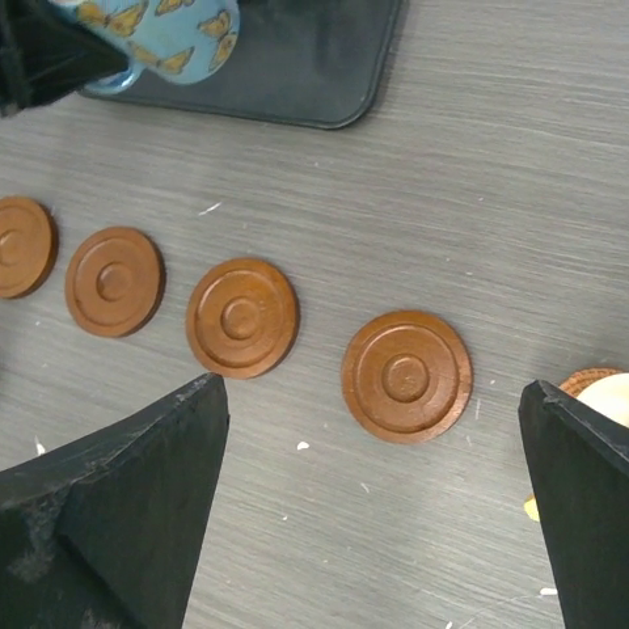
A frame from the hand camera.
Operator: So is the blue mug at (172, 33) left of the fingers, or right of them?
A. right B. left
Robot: B.
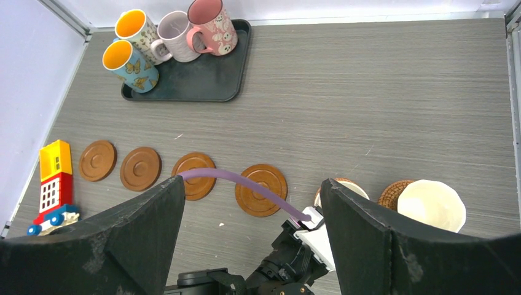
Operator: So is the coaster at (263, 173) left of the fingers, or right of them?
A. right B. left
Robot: A.
